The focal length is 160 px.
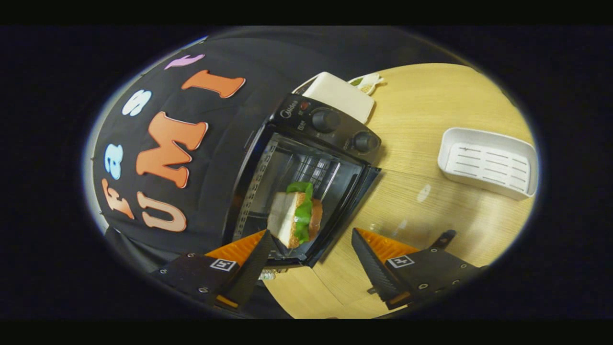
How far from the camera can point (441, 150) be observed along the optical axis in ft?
0.39

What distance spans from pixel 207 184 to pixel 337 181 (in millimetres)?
585

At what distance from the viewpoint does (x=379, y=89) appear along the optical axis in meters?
0.29

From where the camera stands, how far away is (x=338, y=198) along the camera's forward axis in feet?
0.81

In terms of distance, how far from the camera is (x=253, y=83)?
50.1 centimetres

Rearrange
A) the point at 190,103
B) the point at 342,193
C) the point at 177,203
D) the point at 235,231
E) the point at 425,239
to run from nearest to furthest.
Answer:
1. the point at 425,239
2. the point at 235,231
3. the point at 342,193
4. the point at 190,103
5. the point at 177,203

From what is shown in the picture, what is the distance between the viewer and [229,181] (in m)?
0.61

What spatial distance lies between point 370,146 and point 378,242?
0.14 meters

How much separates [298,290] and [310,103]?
46.8 cm

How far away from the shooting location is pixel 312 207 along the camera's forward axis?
0.677 ft

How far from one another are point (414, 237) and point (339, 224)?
4.75 inches

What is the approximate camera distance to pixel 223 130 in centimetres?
52.9

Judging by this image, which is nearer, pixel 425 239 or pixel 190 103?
pixel 425 239

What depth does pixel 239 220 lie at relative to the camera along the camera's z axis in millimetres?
172

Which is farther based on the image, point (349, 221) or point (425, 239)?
point (349, 221)

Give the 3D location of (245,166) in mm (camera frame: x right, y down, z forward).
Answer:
(-69, -15, 157)

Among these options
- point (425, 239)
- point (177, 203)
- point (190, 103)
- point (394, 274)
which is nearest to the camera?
point (394, 274)

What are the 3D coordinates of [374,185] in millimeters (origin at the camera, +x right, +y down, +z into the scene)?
(105, 13, 242)

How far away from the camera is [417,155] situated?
0.18 meters

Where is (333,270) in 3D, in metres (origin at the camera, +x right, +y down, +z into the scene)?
(0.044, 0.200, 0.248)

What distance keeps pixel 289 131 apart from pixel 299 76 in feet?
2.00

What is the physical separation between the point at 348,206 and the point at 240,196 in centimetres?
15.8

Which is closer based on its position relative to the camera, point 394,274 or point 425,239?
point 394,274
